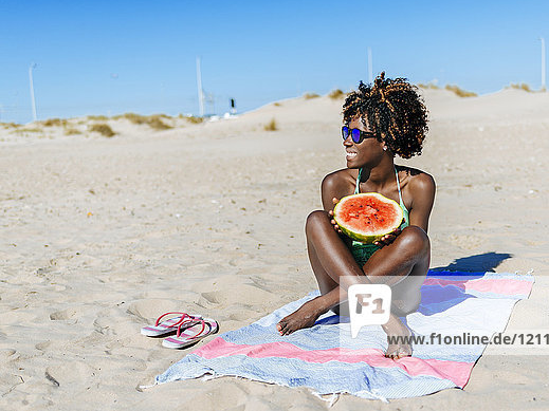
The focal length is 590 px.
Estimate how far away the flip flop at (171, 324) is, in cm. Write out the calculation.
Edges: (144, 335), (197, 314)
Actual size ~ 35.1 cm
Apparent size = sqrt((197 - 144)**2 + (335 - 314)**2) = 57 px
Depth = focal length * actual size / apparent size = 590 * 35.1 / 57 = 363.3 cm
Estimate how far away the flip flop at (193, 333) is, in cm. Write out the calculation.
Edges: (164, 347), (216, 321)
Actual size ~ 35.2 cm
Apparent size = sqrt((216 - 164)**2 + (347 - 321)**2) = 58 px
Depth = focal length * actual size / apparent size = 590 * 35.2 / 58 = 358.1 cm
